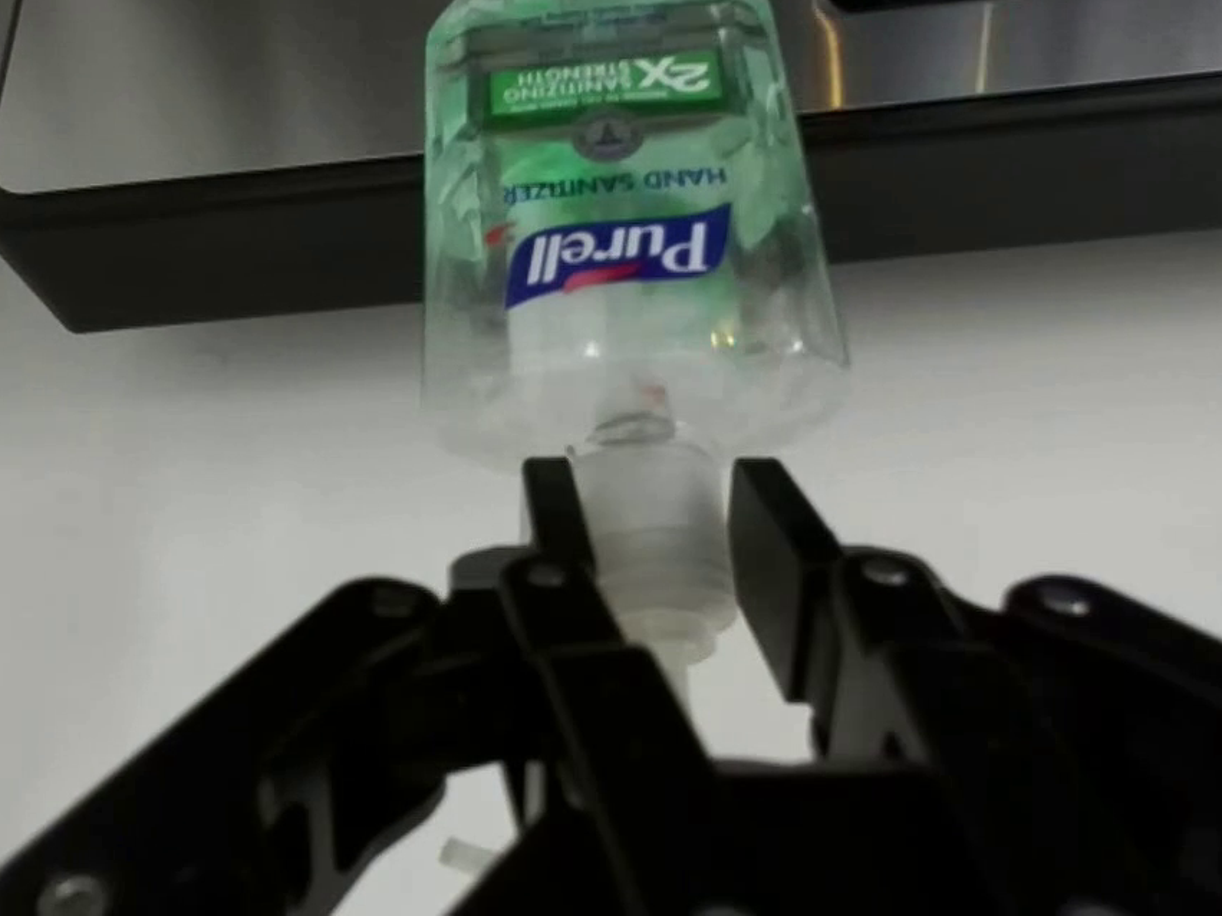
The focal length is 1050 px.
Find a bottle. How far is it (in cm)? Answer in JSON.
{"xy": [623, 198], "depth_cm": 17.8}
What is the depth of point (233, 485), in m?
0.374
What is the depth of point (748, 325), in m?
0.169
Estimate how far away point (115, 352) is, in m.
0.414
